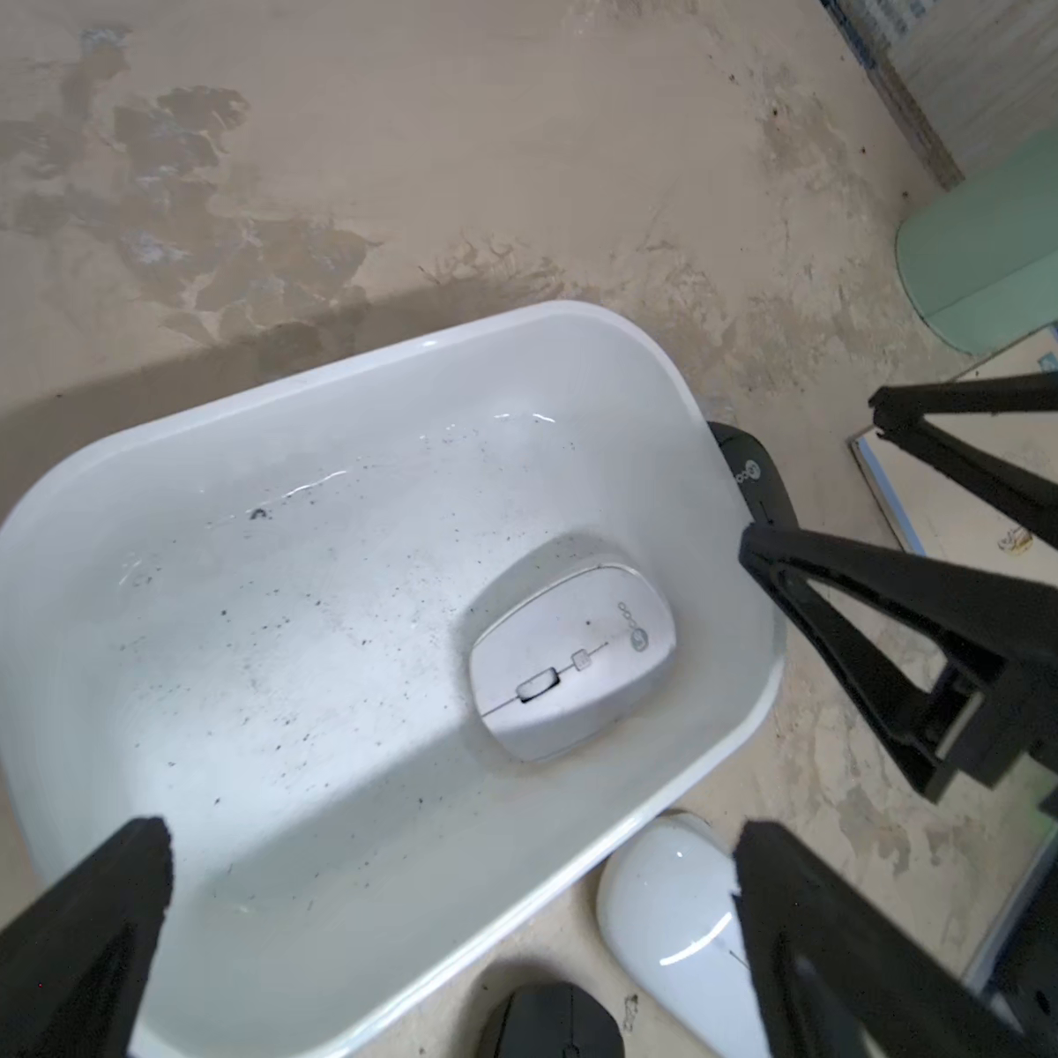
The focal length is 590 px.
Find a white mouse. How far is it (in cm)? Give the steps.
Position in the image: (577, 651)
Endpoints: (482, 716), (664, 601)
Apparent size = √((664 − 482)² + (716 − 601)²) = 215 px
True size ≈ 8.5 cm
Distance = focal length × true size / apparent size = 590 × 8.5 / 215 = 23.3 cm
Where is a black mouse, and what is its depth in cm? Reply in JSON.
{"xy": [548, 1023], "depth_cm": 21.4}
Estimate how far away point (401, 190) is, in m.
0.285
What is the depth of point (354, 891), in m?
0.208
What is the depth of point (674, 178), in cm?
35.1
